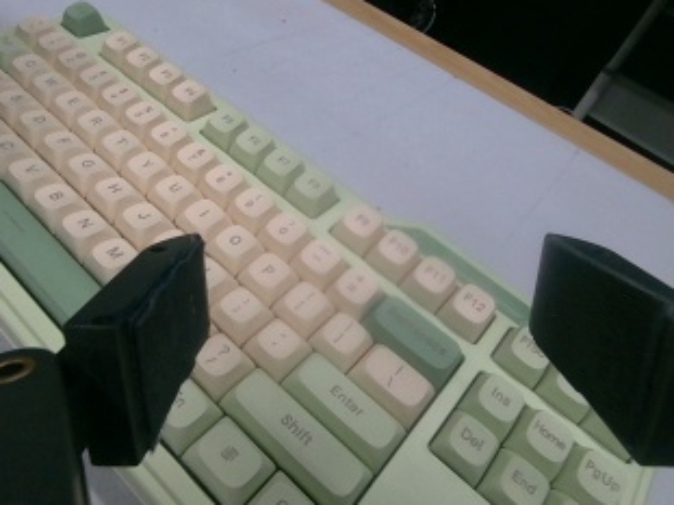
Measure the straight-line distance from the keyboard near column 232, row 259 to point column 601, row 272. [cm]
roughly 13 centimetres
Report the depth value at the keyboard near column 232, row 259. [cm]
roughly 18 centimetres
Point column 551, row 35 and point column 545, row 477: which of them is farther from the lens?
point column 551, row 35
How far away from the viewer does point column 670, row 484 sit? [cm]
roughly 20 centimetres
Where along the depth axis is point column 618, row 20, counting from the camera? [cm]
roughly 134 centimetres
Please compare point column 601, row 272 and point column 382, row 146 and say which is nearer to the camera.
point column 601, row 272
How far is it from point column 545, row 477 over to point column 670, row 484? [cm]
roughly 9 centimetres
